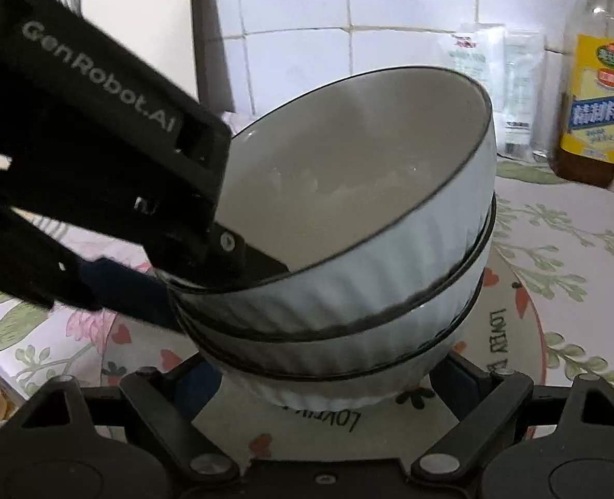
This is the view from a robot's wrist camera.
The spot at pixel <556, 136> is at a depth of 0.335 m.
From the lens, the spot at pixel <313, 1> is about 0.407 m away.
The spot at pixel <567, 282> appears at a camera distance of 0.229 m.
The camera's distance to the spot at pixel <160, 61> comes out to 0.522 m.
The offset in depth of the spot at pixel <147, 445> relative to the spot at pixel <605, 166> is -0.235 m.
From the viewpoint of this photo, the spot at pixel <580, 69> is 0.263 m away.
